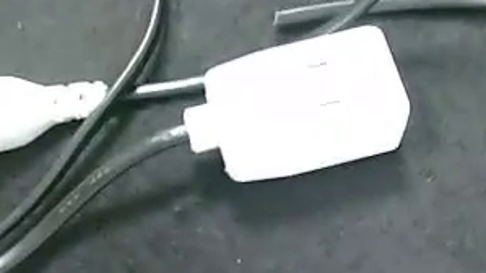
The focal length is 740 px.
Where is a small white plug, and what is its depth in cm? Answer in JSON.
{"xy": [7, 109], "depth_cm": 20.0}
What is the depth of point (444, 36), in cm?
21.3
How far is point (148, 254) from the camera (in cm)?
19.8
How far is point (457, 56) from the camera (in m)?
0.211
